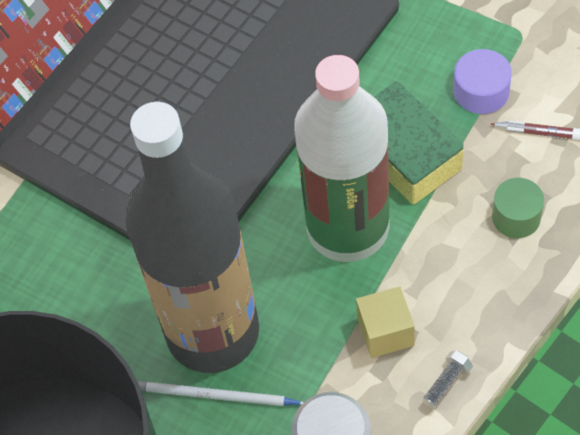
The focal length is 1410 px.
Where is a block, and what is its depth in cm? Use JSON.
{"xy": [385, 322], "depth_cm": 108.4}
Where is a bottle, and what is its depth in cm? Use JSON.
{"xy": [189, 249], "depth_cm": 94.6}
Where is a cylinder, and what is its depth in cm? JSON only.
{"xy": [517, 207], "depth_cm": 113.4}
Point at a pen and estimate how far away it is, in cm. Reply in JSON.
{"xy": [217, 394], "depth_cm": 109.6}
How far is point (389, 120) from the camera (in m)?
1.173
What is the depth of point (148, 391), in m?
1.104
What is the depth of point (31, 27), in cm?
122.3
